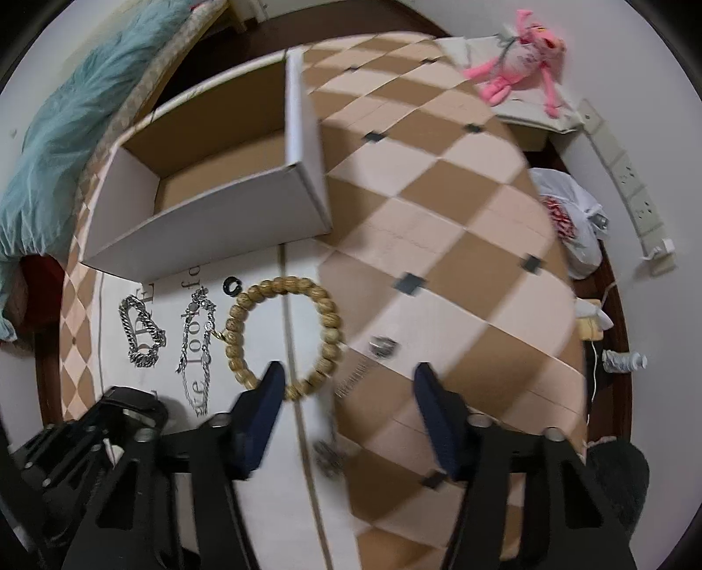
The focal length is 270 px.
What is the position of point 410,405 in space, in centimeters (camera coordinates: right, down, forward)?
(3.4, 6.0, 14.0)

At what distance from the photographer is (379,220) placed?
0.165 m

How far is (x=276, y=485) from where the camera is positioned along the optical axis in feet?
0.460

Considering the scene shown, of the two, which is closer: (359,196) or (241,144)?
(359,196)

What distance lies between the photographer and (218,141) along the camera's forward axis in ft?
0.625

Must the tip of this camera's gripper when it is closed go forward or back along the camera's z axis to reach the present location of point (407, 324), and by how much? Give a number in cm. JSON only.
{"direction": "forward", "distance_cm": 2.1}

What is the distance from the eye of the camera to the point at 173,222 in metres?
0.119

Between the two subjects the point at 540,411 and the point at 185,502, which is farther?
the point at 185,502

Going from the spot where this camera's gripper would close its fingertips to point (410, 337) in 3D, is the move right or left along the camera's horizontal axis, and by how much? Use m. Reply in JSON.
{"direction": "right", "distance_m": 0.033}

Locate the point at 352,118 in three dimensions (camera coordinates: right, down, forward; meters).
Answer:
(0.003, -0.150, 0.188)

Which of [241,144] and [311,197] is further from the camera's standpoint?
[241,144]

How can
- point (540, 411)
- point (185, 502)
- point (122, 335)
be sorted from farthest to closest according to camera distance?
point (122, 335), point (185, 502), point (540, 411)

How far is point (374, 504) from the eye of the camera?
130 mm

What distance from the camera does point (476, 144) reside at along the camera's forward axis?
0.167m

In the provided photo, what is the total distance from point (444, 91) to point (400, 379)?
246 mm

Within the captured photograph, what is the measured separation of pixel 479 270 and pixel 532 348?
59 mm

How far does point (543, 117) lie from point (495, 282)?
66.1 centimetres

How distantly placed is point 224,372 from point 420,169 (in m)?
0.191

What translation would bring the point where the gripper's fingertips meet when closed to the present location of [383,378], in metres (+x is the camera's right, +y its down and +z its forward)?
(0.018, 0.008, 0.017)

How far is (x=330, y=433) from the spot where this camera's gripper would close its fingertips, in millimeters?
46

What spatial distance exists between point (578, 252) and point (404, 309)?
54.3 centimetres

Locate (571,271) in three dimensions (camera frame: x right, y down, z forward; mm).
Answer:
(536, -65, 486)

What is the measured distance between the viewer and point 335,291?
6.30 inches

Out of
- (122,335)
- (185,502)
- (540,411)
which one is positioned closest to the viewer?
(540,411)

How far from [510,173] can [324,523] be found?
27.5 cm

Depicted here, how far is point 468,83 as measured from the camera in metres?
0.183

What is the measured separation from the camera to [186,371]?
6.49 inches
